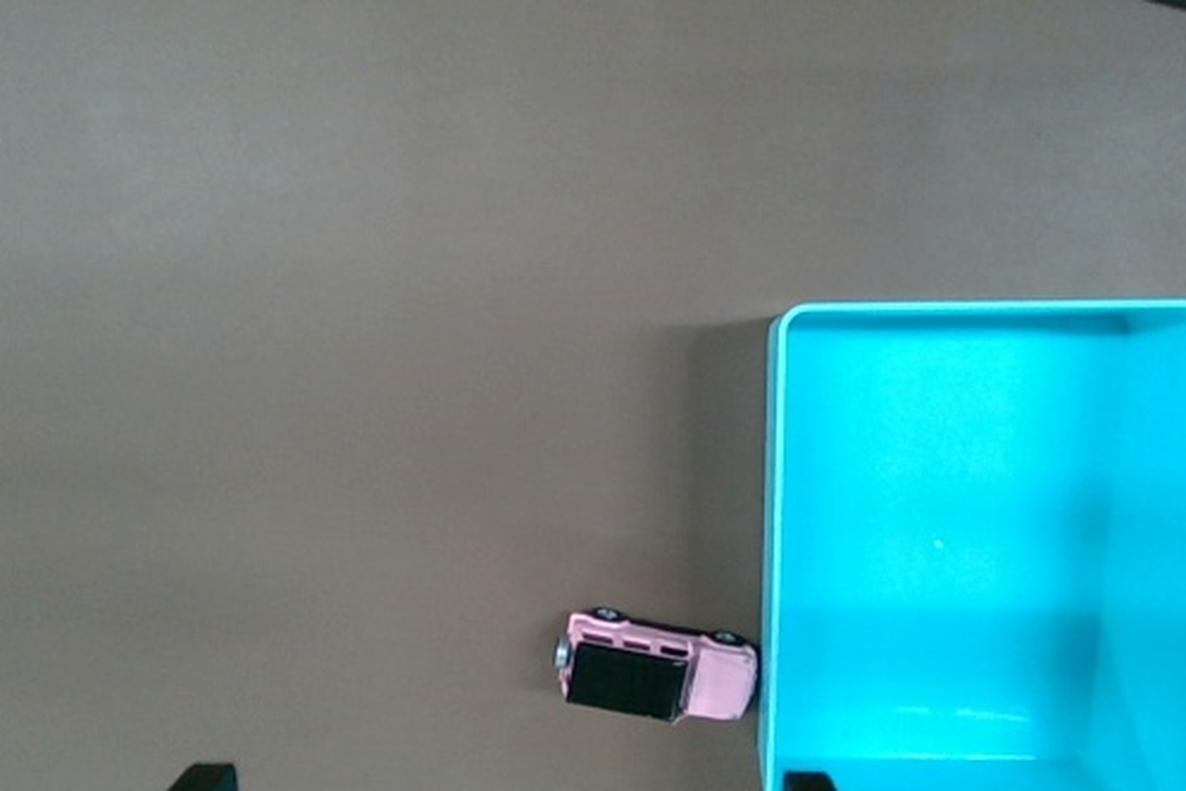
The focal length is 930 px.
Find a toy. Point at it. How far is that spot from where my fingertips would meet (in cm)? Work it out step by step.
Where the fingertips would meet: pixel (519, 787), depth ≈ 16.4 cm
Toy: pixel (658, 677), depth ≈ 53.7 cm
Ahead = object depth - fingertip depth = 53.7 - 16.4 = 37.3 cm
Right of the fingertips ≈ 5.6 cm
Down from the fingertips ≈ 7.2 cm
Straight-line distance = √(ahead² + right² + down²) = √(37.3² + 5.6² + 7.2²) = 38.4 cm
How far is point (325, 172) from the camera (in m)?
0.53
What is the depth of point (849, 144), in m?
0.51
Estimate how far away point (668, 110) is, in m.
0.52
